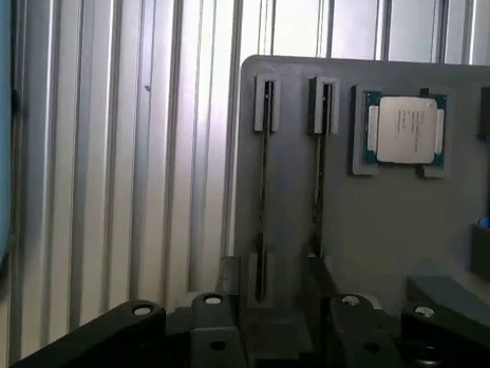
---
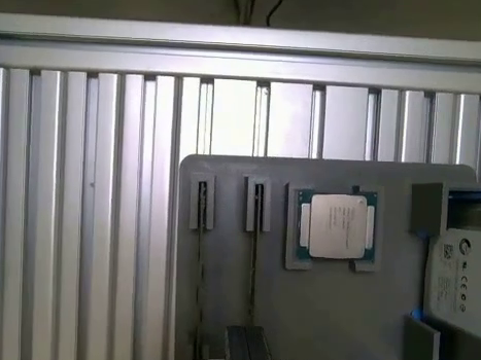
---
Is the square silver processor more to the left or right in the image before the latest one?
right

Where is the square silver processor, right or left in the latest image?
right

